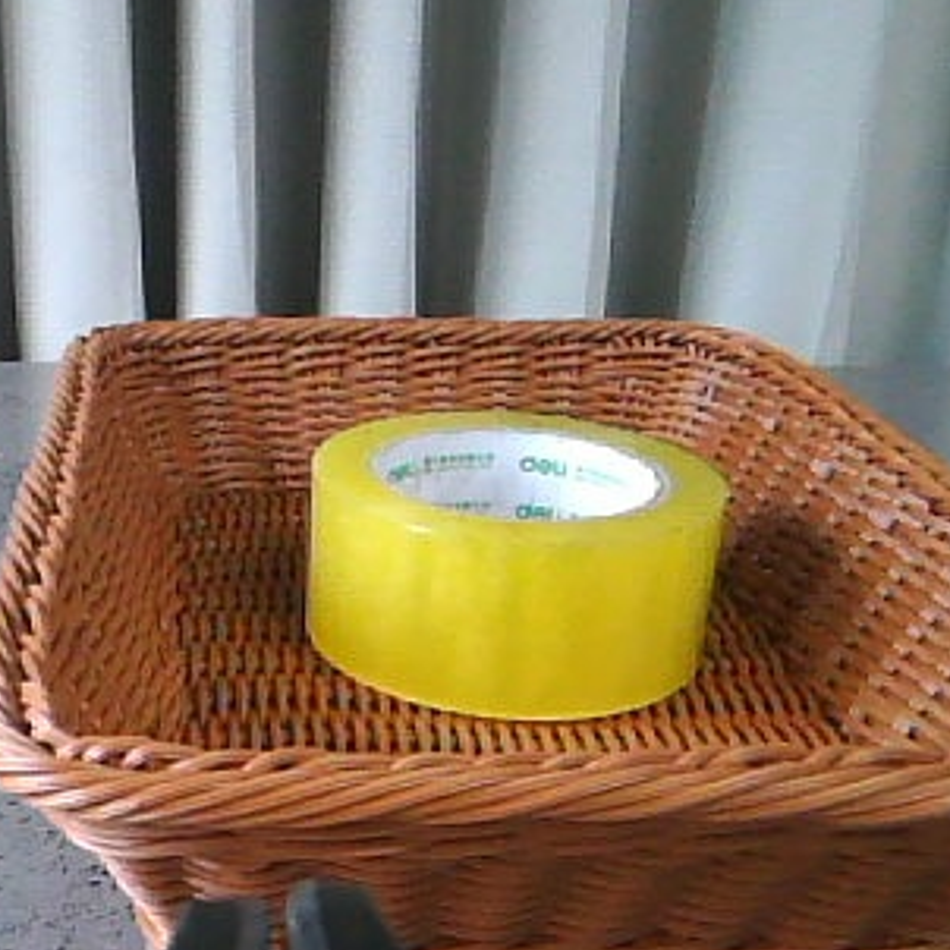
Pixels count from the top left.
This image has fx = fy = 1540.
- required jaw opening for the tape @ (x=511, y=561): 105 mm.
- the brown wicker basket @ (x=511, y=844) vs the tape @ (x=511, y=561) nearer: The brown wicker basket.
